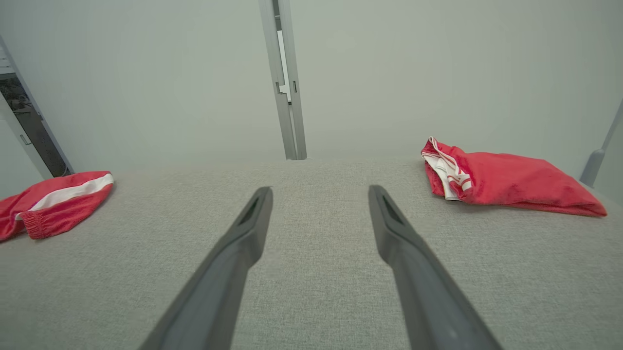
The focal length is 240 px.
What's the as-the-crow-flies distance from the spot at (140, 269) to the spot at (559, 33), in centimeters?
About 103.9 cm
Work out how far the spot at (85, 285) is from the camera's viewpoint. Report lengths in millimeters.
About 271 mm
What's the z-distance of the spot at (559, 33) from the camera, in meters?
About 0.596 m
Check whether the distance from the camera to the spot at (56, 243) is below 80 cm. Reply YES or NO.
YES
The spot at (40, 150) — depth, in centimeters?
About 90.9 cm
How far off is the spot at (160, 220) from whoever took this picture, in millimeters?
About 361 mm
